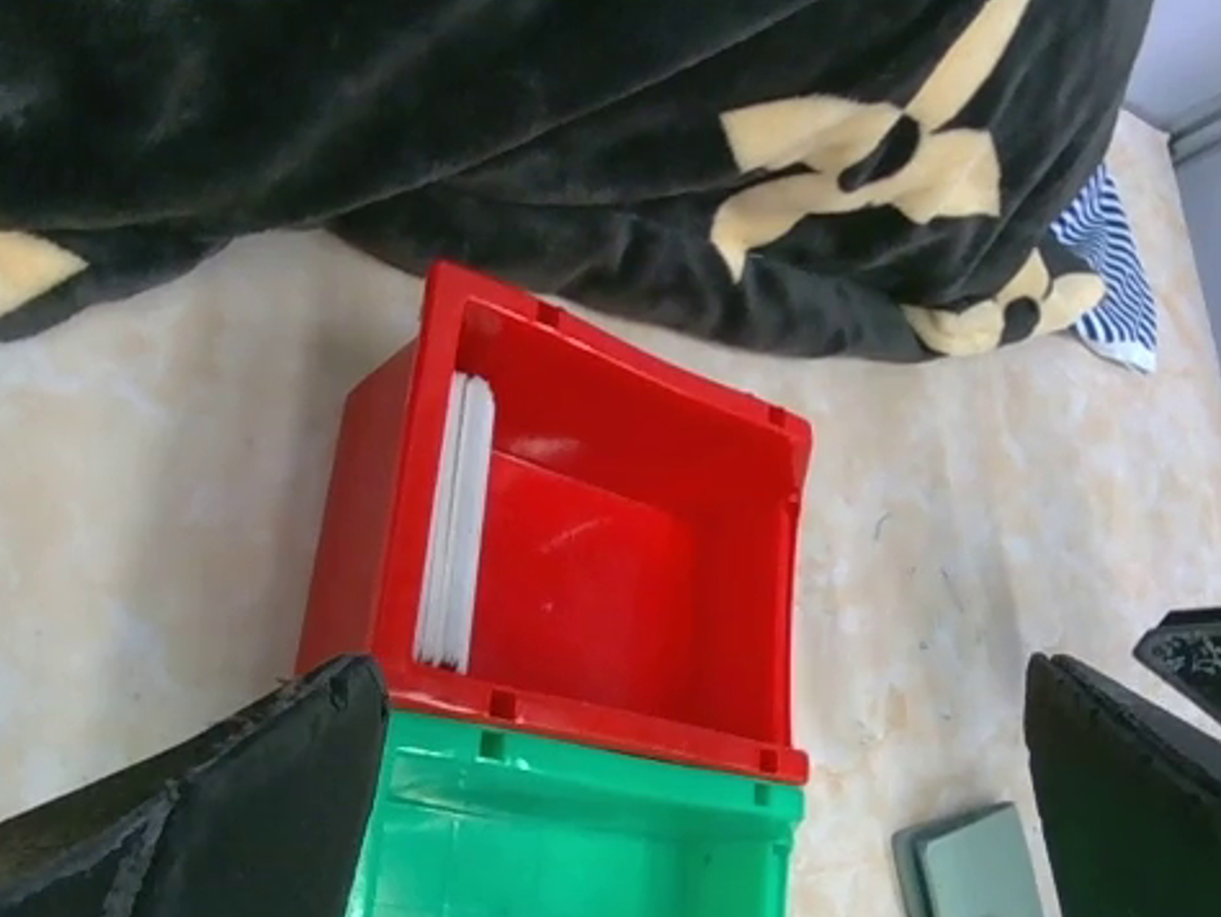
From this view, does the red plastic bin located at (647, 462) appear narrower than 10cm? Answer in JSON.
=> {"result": false}
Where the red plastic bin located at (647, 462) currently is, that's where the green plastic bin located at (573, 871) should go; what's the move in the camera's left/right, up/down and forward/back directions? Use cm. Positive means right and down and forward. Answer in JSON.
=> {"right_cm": 2.3, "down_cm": -13.6, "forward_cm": 2.5}
